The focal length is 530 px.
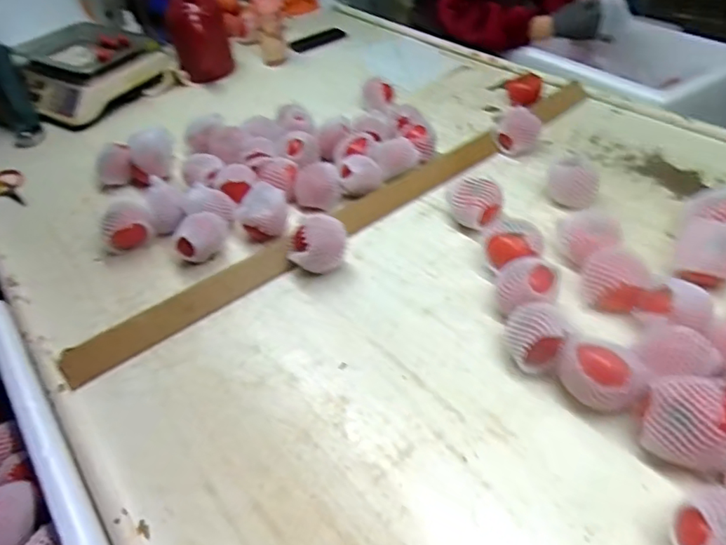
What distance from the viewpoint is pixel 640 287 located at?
0.691 m

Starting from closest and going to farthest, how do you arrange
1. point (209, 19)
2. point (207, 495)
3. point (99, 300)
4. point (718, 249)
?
point (207, 495) → point (718, 249) → point (99, 300) → point (209, 19)

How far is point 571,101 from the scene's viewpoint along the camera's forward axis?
1157 millimetres

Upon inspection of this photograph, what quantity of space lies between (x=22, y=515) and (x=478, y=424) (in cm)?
53.5

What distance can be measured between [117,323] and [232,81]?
0.835 metres

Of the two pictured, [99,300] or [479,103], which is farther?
[479,103]

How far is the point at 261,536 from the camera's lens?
0.558m

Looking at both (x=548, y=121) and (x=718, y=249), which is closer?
(x=718, y=249)

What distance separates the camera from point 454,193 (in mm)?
878

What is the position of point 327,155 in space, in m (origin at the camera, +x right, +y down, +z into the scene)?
(-0.071, -0.231, 1.044)

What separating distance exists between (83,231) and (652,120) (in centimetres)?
110.6

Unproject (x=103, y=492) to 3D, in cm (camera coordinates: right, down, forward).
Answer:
(-29.3, 24.9, 58.7)

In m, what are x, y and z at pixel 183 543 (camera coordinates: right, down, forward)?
(-0.189, 0.285, 0.550)

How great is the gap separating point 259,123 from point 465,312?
641 mm

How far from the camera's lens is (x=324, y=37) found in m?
1.517

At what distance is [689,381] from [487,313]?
0.258 m

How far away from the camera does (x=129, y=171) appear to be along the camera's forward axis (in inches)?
42.02

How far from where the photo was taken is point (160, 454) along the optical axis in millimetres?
633

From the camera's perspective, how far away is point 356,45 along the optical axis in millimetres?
1445

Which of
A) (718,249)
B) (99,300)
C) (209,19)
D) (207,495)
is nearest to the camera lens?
(207,495)

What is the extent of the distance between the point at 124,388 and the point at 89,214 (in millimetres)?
399

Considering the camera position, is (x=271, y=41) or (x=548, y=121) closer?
(x=548, y=121)

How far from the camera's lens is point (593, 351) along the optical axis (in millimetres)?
606
